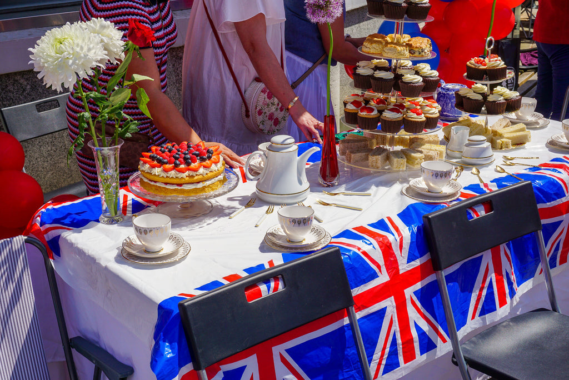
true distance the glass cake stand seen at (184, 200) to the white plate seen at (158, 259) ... 0.21 m
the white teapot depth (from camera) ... 2.27 m
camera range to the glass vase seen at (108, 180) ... 2.15 m
